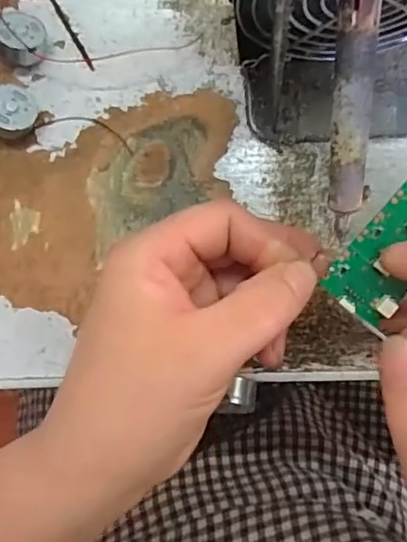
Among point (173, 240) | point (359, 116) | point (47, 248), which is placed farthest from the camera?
point (47, 248)

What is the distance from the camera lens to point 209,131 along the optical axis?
27.8cm

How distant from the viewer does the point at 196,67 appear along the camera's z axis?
28.1 cm

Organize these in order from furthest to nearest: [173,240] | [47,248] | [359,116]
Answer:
[47,248] > [173,240] > [359,116]

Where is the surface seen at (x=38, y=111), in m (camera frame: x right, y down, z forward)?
(-0.083, -0.082, 0.284)

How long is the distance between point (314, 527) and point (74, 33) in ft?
0.980

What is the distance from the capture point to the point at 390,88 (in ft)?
0.877

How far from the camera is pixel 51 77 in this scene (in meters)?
0.289

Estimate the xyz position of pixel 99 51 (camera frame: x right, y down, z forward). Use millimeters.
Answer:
(-54, -116, 287)

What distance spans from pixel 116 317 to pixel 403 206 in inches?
4.42

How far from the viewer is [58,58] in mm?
289

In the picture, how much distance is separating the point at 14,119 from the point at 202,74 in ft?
0.313

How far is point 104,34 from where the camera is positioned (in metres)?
0.288

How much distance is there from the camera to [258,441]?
0.400m

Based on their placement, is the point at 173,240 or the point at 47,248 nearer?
the point at 173,240

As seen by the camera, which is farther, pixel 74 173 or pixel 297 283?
pixel 74 173

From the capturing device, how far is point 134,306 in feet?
0.616

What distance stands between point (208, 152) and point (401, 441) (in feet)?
0.538

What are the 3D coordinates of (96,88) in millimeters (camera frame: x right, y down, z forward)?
(-55, -96, 286)

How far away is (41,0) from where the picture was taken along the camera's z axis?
11.56 inches

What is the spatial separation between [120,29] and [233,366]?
197 millimetres

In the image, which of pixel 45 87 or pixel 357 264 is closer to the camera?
pixel 357 264

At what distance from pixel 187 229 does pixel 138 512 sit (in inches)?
9.89
